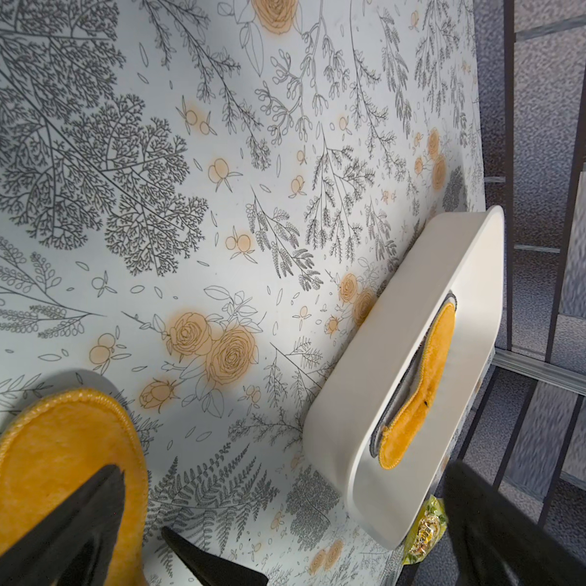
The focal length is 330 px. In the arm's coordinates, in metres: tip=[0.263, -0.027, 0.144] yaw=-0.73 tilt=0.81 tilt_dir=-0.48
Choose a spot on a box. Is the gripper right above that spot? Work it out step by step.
Box: pixel (389, 355)
Spot straight below the gripper: (114, 342)
Offset right in the picture: about 0.206 m
Offset up in the picture: about -0.060 m
Picture right, in the arm's axes = (cos(yaw), sin(yaw)) = (cos(-0.73), sin(-0.73)) = (0.745, -0.667)
Picture up, in the arm's axes = (-sin(yaw), cos(yaw)) = (0.667, 0.745)
Move = offset right * picture right + offset up * picture up = 0.206 * (0.745, -0.667) + (-0.060) * (0.667, 0.745) = (0.113, -0.182) m
Target = tip + move = (0.263, -0.027) + (0.113, -0.182) = (0.376, -0.209) m
Length of the move = sqrt(0.113^2 + (-0.182)^2) = 0.214 m
Lined up (within 0.02 m)? 0.214 >= 0.02, so no
